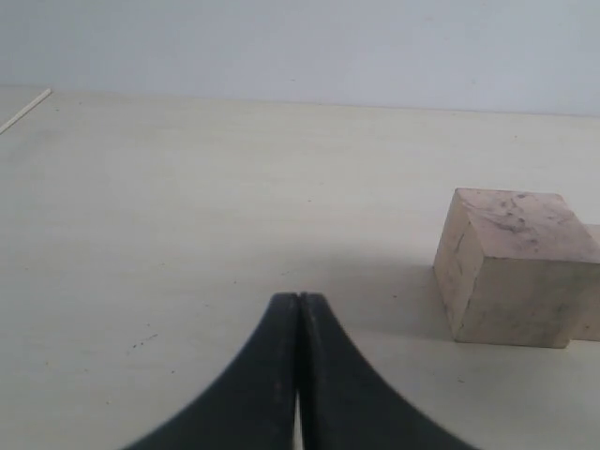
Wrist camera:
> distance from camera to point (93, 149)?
About 21.3 in.
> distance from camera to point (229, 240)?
About 16.1 in.
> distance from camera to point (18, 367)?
About 11.9 in.
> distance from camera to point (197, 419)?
About 2.5 in.
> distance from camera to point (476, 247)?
About 11.4 in.
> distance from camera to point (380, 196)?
About 18.6 in.
